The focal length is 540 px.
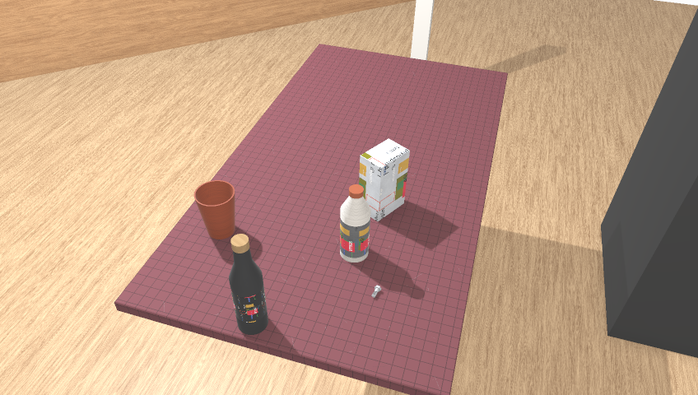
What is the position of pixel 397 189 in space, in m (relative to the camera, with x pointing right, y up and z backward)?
(0.114, 0.019, -1.289)

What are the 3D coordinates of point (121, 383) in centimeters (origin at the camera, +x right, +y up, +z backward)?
(-79.8, -65.1, -190.9)

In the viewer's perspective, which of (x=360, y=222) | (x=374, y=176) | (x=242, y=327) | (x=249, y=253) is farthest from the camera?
(x=374, y=176)

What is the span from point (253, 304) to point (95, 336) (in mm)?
1352

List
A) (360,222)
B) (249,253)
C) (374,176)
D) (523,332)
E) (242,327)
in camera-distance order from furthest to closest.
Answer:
(523,332), (374,176), (360,222), (242,327), (249,253)

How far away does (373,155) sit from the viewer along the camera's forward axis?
1.22 metres

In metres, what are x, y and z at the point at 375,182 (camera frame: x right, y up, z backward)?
(0.060, 0.034, -1.229)

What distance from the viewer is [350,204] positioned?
1.11 m

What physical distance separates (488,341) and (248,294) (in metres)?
1.35

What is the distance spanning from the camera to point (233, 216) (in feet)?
4.02

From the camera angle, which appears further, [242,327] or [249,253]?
[242,327]

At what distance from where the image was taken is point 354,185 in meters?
1.11

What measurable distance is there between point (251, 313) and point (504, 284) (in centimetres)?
152.6

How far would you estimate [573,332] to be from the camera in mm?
2104

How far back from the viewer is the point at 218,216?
1.19 m

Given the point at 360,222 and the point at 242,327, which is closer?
the point at 242,327

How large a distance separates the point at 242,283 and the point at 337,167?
22.42 inches

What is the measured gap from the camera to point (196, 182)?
2743 millimetres

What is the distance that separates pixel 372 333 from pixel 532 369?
45.98 inches

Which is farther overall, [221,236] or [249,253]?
[221,236]

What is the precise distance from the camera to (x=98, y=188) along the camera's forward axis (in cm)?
269.6

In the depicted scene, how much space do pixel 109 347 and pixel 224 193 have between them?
1.13 meters

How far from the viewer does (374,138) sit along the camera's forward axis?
1557 millimetres
